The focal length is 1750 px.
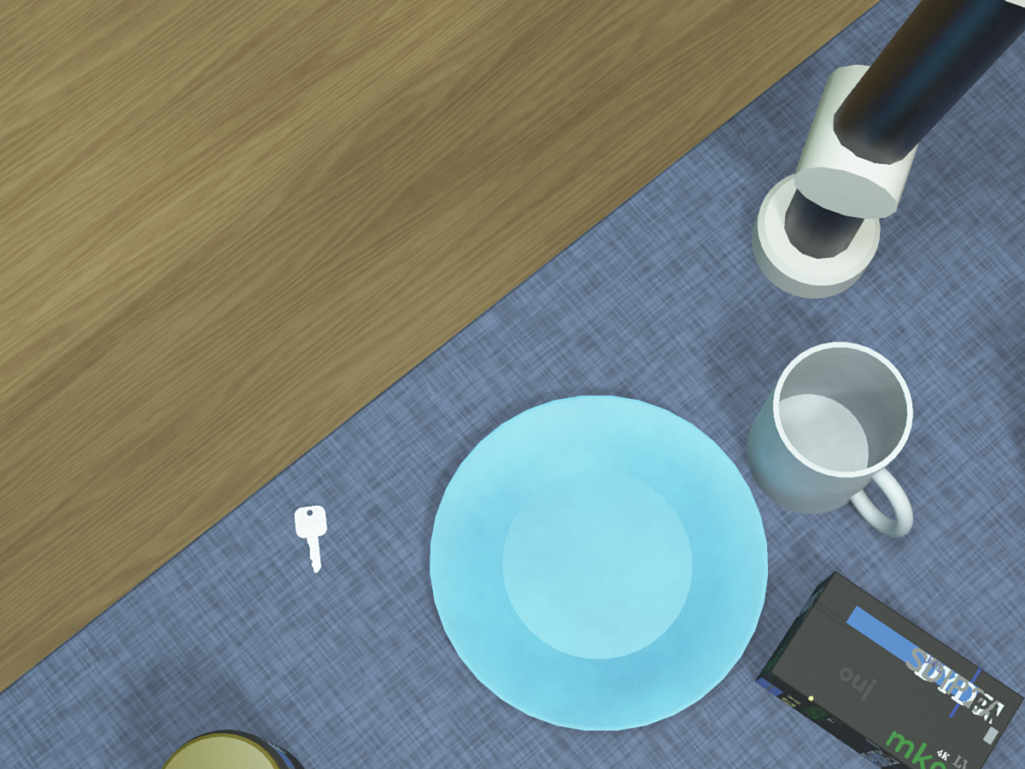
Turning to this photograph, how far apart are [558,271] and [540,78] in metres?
0.841

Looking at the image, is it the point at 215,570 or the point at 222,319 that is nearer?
the point at 215,570

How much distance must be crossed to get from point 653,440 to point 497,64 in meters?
0.935

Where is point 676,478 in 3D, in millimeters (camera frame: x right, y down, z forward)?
(101, 58, 1076)

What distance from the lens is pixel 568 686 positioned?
1040 millimetres

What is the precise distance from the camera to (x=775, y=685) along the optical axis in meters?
1.021

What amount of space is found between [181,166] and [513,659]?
3.286 feet

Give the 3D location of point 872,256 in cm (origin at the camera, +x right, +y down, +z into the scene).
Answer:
(22.5, -8.0, 109.0)

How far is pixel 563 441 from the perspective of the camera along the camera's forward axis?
107.9 cm

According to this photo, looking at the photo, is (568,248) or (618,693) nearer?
(618,693)

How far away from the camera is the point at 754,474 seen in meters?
1.078

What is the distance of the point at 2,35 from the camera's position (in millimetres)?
1927

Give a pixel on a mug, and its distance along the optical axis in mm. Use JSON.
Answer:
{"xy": [834, 431], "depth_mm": 1089}

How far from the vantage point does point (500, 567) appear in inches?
41.95

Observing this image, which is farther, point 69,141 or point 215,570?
point 69,141

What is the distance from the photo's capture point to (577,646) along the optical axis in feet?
3.459

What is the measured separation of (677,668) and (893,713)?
0.130 m

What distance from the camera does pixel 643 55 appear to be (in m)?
1.925
